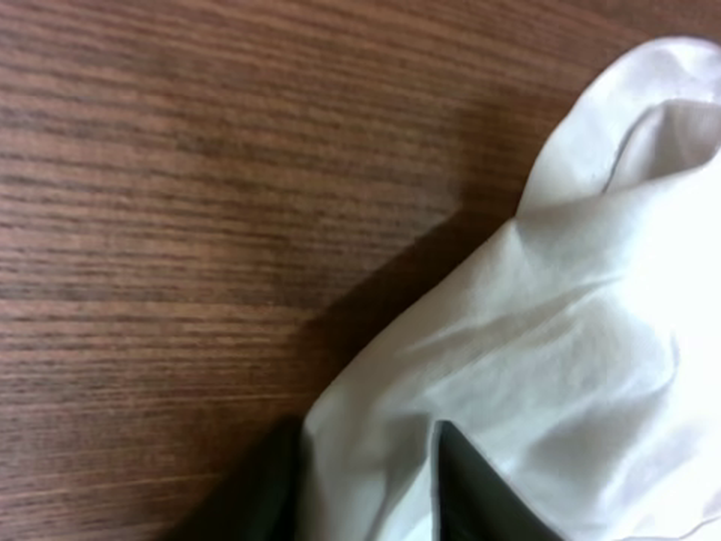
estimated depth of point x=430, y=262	4 in.
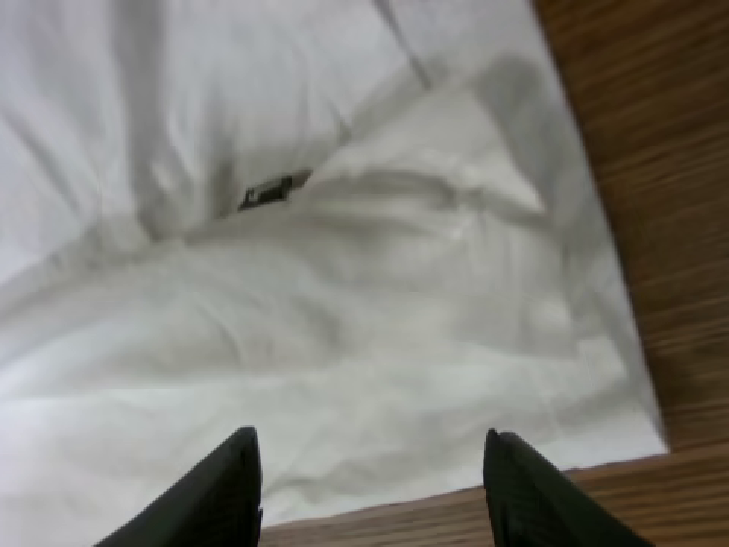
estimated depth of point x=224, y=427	8 in.
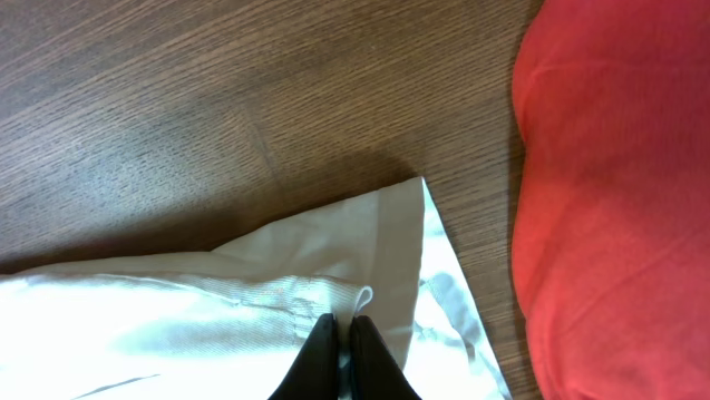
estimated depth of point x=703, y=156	7 in.
